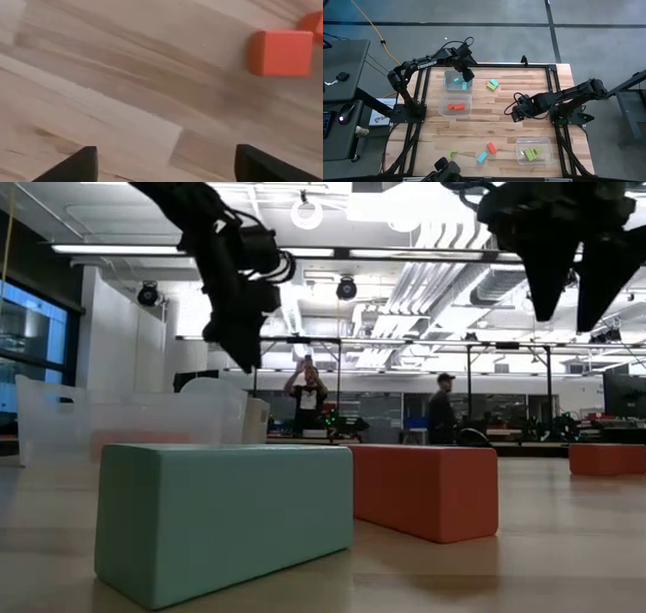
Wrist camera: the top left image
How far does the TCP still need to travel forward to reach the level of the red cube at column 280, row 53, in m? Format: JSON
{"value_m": 0.105}
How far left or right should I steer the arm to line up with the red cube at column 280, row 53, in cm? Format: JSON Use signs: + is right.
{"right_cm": 7.9}
